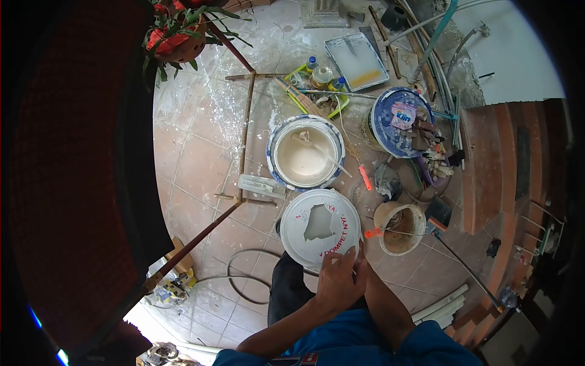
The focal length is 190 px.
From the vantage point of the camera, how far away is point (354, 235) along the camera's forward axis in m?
0.387

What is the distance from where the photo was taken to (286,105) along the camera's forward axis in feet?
3.293

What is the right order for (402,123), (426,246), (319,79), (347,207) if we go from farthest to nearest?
(426,246) → (319,79) → (402,123) → (347,207)

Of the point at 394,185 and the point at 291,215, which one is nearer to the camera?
the point at 291,215

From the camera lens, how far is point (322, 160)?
27.39 inches

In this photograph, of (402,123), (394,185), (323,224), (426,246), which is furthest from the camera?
(426,246)

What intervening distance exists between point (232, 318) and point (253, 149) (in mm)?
1639

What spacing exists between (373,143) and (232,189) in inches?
32.92

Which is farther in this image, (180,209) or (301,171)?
(180,209)

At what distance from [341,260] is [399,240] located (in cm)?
91.0

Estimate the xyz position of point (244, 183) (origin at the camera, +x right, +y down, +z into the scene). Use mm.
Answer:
(-267, -32, 1020)

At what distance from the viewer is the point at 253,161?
1095mm

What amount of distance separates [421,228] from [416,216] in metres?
0.078

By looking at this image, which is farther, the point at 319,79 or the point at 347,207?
the point at 319,79

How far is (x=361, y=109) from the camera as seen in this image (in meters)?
0.965

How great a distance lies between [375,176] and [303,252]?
79.7 cm

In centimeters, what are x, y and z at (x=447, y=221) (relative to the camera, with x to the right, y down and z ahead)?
(113.8, 23.5, 101.7)

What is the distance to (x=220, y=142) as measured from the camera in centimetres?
106.8

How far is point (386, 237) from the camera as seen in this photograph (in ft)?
3.402

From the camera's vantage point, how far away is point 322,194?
0.413 meters

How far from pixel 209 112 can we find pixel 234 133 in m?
0.228

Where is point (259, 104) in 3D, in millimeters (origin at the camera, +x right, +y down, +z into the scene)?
(-195, -500, 1013)

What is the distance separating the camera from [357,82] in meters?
0.869
